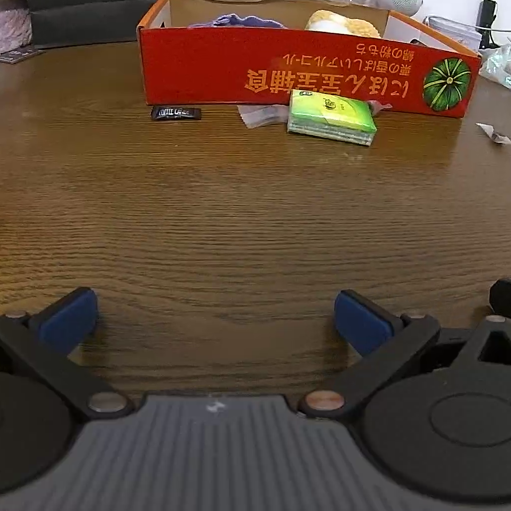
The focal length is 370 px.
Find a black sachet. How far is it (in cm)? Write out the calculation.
Pixel: (176, 113)
Opposite edges: (150, 113), (201, 113)
Size in pixels = 201 - 150 = 51 px
Real size ≈ 4.1 cm
Depth = focal length · real size / size in pixels = 370 · 4.1 / 51 = 29.7 cm
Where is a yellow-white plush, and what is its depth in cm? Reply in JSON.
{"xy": [342, 23], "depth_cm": 39.7}
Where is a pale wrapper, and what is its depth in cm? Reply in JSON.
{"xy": [260, 115], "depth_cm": 28.1}
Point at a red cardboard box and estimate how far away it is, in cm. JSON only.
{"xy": [270, 77], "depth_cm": 29.1}
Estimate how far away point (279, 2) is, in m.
0.441
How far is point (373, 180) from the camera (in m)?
0.227
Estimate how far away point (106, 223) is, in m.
0.193
